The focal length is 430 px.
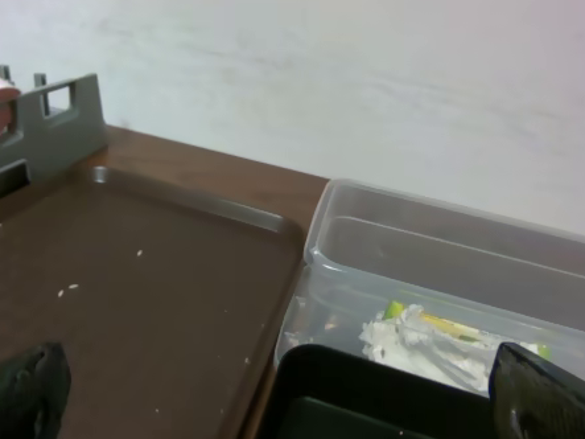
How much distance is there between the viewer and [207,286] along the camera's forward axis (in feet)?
1.20

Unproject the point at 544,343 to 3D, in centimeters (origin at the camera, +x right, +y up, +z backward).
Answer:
(17.3, -8.5, -30.1)

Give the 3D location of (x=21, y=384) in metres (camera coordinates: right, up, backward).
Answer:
(-0.055, -0.033, -0.084)

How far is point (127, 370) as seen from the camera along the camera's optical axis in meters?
0.28

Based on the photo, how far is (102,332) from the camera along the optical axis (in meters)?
0.30

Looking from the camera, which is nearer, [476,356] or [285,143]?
[476,356]

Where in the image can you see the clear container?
(489,255)

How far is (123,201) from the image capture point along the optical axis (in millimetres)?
461

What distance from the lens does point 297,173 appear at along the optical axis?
610 mm

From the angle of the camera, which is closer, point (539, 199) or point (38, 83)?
point (38, 83)

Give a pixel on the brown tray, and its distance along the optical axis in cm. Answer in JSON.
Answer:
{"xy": [120, 290], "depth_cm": 34.2}

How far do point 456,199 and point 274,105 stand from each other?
0.28 metres

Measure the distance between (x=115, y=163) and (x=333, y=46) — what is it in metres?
0.31

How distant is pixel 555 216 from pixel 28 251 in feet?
2.04

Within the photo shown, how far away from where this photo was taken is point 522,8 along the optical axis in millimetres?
491

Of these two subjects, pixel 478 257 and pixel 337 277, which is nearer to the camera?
pixel 337 277

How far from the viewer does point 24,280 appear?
330 millimetres

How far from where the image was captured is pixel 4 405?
0.08m

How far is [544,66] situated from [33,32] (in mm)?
689
